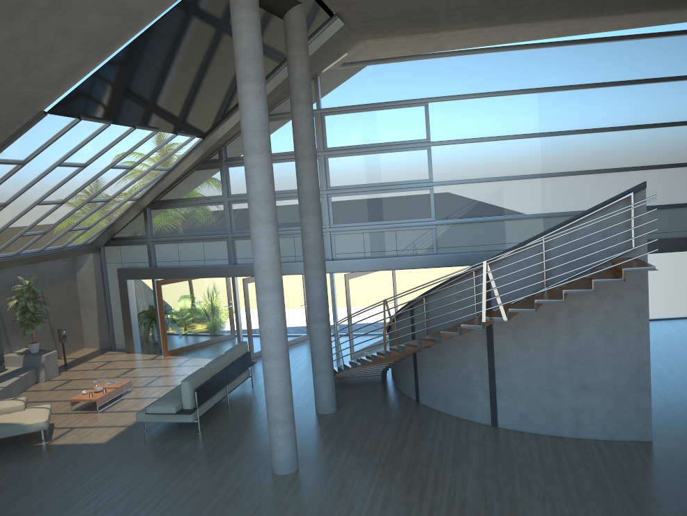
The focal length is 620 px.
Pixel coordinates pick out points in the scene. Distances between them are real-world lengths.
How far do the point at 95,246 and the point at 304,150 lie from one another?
8.54 meters

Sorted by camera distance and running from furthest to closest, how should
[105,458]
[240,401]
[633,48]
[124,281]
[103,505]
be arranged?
1. [124,281]
2. [633,48]
3. [240,401]
4. [105,458]
5. [103,505]

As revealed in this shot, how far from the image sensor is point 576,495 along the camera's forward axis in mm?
7382

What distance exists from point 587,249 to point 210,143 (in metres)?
8.65

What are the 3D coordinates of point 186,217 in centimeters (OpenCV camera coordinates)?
(-397, -103, 1561)

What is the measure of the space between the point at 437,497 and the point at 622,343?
134 inches

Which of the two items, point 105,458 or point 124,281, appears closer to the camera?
point 105,458

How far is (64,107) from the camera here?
8.85 metres

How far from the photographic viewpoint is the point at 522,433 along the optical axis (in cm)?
932

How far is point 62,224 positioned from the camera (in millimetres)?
13447

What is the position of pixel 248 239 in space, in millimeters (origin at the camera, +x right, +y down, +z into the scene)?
(-2322, -451, 15089)

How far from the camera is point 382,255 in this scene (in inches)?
564

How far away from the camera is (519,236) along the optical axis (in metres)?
13.9

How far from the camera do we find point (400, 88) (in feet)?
45.5

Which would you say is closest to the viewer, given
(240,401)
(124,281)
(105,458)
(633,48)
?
(105,458)

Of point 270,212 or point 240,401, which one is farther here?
point 240,401

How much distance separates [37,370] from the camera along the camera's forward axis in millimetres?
14312

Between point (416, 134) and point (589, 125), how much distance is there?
3.78 meters

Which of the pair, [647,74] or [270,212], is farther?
[647,74]

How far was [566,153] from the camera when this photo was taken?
538 inches

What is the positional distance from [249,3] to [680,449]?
8243mm

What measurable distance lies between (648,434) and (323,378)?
5.08 metres

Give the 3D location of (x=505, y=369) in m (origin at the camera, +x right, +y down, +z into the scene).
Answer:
(2.47, 1.70, 9.41)
